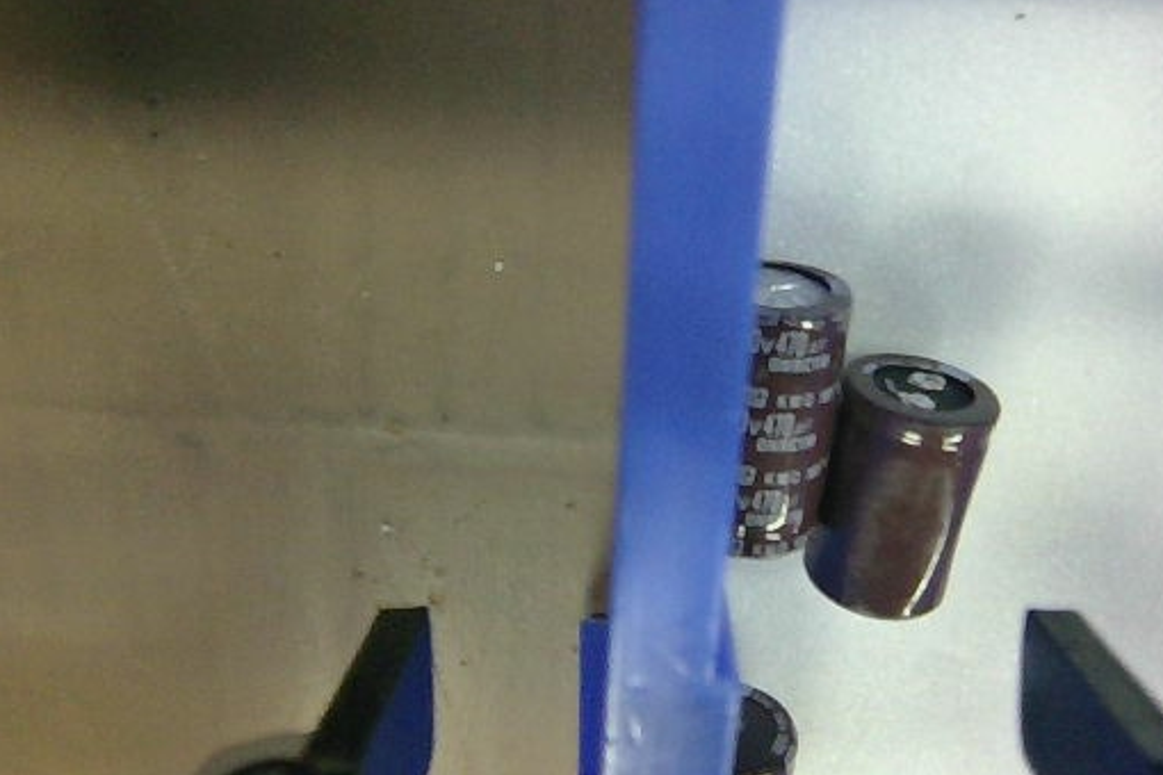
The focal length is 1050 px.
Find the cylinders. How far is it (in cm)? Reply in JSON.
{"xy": [899, 486], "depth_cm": 21.8}
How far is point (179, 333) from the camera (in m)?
0.24
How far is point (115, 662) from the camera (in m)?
0.27
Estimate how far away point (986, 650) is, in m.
0.27
